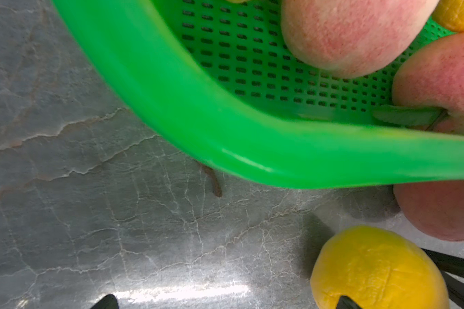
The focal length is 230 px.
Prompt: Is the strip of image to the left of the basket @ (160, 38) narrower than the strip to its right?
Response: yes

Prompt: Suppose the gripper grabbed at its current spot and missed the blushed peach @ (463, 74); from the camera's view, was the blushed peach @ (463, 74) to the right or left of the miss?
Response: right

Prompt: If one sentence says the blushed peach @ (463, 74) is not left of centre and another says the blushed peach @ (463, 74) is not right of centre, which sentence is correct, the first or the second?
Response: the first

